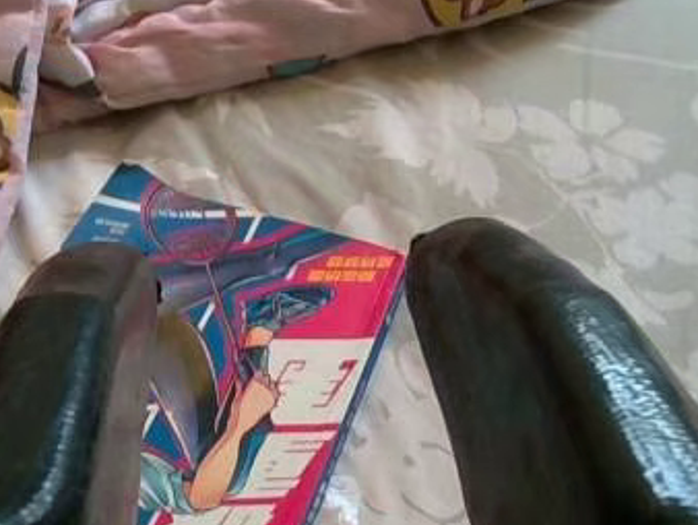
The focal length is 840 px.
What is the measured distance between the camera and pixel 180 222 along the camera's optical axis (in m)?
0.387

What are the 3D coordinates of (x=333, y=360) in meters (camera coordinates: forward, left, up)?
(0.338, 0.007, -0.041)

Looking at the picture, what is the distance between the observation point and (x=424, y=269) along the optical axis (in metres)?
0.102

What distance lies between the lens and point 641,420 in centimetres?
6.5

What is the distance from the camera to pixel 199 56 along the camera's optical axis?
453 millimetres

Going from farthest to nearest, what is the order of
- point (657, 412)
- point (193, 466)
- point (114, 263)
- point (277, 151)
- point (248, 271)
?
1. point (277, 151)
2. point (248, 271)
3. point (193, 466)
4. point (114, 263)
5. point (657, 412)

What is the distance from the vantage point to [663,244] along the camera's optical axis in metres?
0.404

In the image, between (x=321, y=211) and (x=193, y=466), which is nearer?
(x=193, y=466)

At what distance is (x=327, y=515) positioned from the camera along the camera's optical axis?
293 mm

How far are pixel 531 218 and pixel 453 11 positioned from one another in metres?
0.146

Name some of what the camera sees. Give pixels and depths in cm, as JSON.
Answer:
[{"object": "book", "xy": [242, 430], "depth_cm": 31.4}]

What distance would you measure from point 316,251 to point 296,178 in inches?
2.38

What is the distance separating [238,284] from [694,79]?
29.4cm

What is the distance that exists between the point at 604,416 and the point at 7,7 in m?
0.430

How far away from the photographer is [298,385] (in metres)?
0.329

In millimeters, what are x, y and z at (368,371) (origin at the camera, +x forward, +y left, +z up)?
(340, -7, -45)

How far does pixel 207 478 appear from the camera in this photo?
0.299m

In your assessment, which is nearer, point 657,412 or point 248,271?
point 657,412
